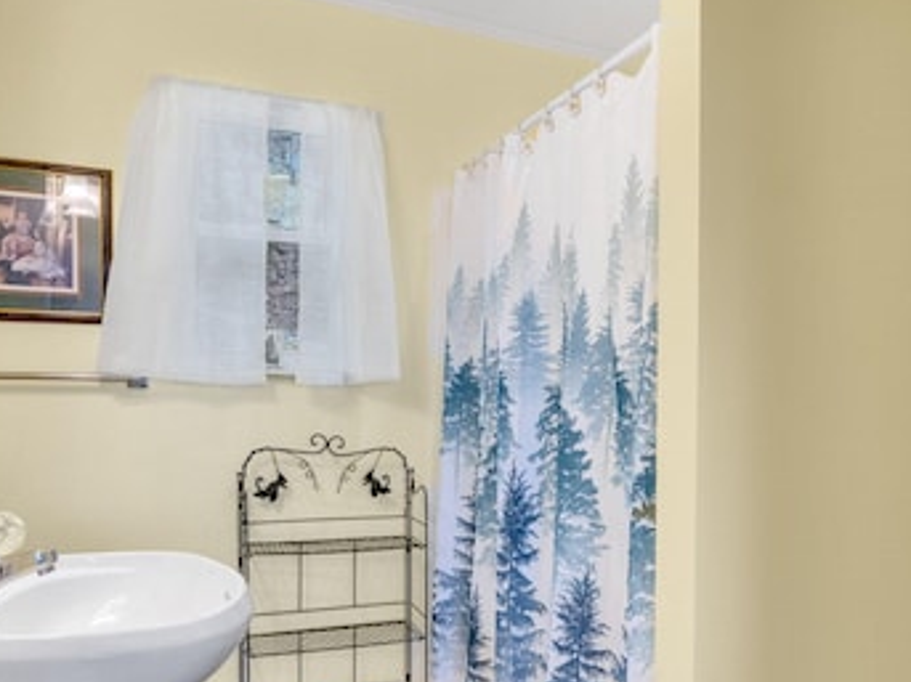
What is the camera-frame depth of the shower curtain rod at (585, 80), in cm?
182.2
